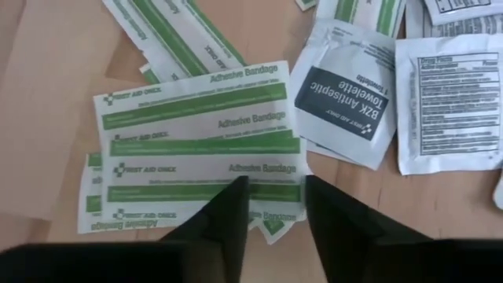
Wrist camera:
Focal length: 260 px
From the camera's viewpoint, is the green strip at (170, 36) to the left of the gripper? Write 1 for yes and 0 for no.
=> 1
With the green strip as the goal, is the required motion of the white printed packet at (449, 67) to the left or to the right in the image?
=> Left.
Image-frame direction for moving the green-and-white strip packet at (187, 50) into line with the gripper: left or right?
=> Right.
